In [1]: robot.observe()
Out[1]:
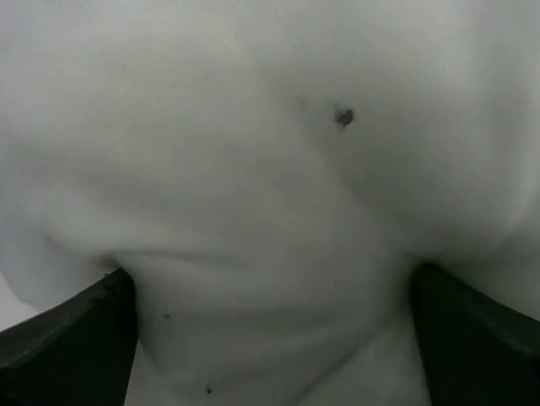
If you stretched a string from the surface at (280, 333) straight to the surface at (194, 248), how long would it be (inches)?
1.2
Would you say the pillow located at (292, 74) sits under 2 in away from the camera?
No.
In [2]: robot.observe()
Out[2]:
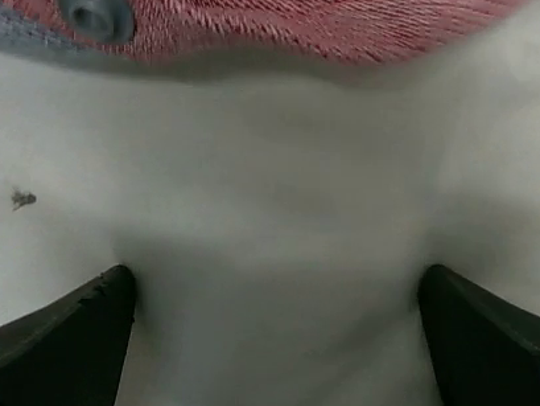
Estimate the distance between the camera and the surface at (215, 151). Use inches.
5.5
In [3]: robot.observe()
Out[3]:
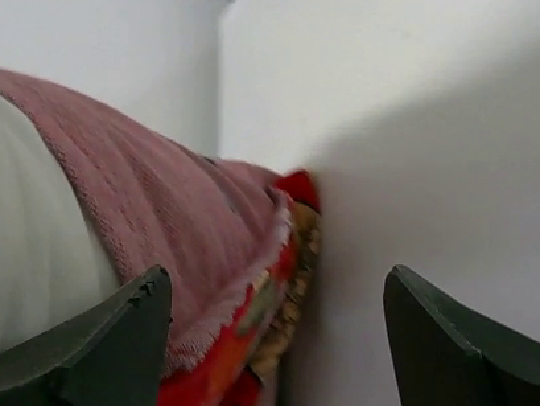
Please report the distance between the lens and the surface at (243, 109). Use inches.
27.6
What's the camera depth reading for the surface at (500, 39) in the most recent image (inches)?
9.9
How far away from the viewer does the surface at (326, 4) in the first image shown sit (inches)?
4.5
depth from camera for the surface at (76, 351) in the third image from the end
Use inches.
4.0
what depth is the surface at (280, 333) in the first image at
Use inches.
5.3
